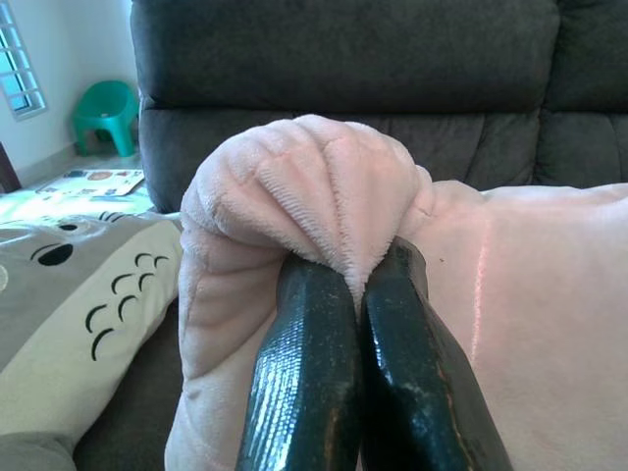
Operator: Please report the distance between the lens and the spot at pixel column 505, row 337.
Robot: Approximately 4.0 inches.
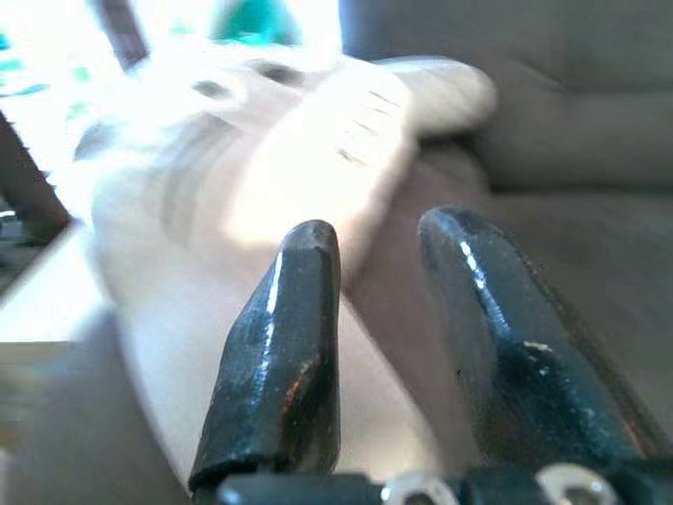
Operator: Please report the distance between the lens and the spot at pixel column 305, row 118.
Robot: Approximately 12.4 inches.
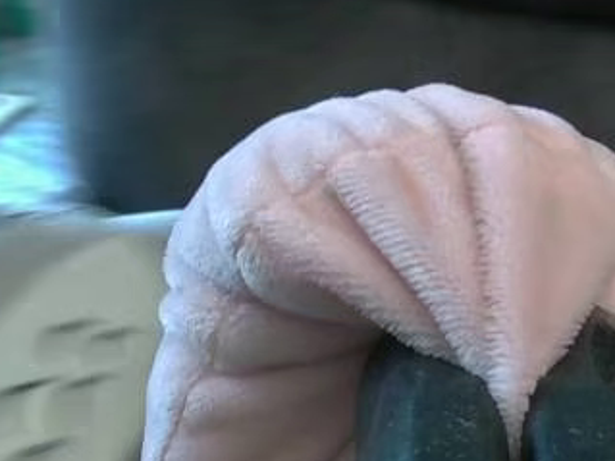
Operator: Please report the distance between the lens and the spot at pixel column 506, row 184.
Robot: Approximately 3.3 inches.
